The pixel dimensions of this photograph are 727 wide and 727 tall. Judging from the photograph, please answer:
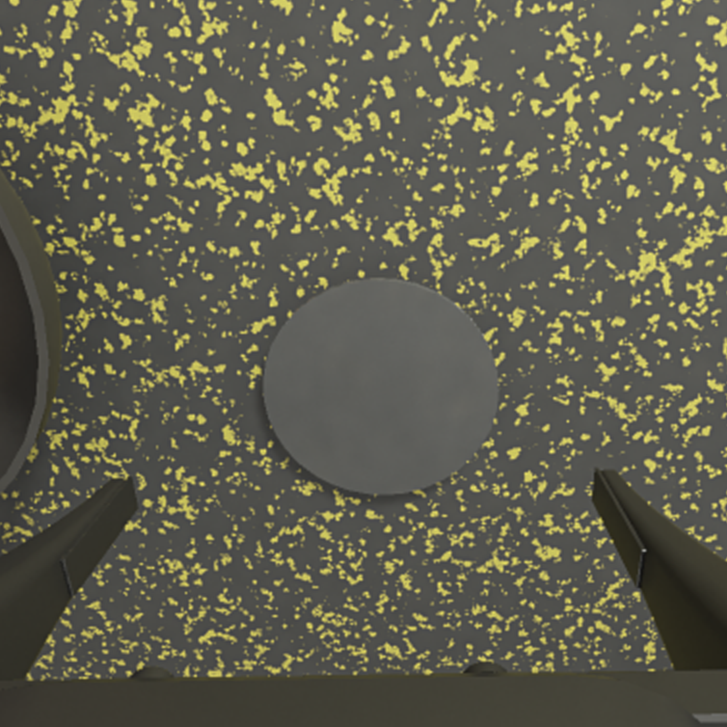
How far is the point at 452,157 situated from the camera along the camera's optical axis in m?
0.19

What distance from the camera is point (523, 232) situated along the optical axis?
0.20 meters

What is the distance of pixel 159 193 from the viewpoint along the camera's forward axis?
0.20 metres

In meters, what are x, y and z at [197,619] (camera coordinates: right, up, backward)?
(-0.076, -0.119, -0.278)

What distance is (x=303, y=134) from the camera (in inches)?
7.46

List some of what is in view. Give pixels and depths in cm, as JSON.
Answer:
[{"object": "coaster", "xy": [380, 386], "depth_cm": 21.9}]

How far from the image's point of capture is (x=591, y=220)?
191 millimetres

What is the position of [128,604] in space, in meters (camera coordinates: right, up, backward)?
(-0.107, -0.111, -0.277)

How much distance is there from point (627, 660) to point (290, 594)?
0.16m

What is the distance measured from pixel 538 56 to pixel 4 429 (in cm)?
22.8

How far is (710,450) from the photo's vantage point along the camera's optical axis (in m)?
0.22

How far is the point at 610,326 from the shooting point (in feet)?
0.67

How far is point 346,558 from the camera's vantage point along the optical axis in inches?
10.12
